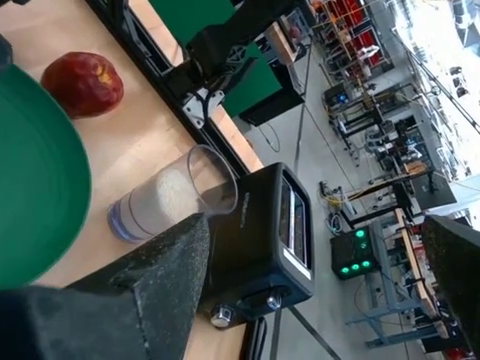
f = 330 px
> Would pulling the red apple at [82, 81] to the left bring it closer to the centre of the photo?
no
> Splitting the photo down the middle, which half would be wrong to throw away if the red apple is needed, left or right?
left
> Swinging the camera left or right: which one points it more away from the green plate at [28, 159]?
right
